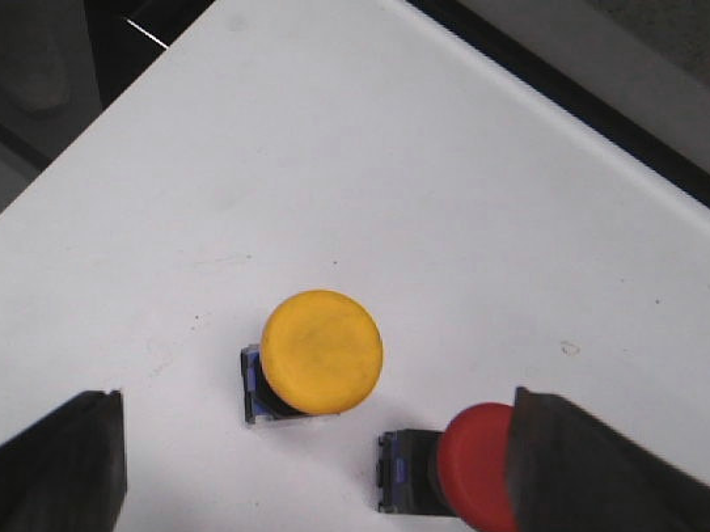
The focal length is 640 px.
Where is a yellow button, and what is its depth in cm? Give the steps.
Location: (321, 340)
Endpoints: (321, 290), (321, 413)
Size in the image = 413 − 290 = 123 px
Physical size ≈ 3.8 cm
Depth = focal length × physical size ÷ size in the image = 640 × 3.8 ÷ 123 = 19.8 cm
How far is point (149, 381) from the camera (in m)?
0.255
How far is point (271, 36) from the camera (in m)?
0.324
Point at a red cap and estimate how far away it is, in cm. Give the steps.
Location: (474, 439)
Endpoints: (472, 406), (479, 530)
Size in the image = √((479 − 472)² + (530 − 406)²) = 124 px
Physical size ≈ 3.7 cm
Depth = focal length × physical size ÷ size in the image = 640 × 3.7 ÷ 124 = 19.1 cm
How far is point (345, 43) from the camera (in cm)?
33.3
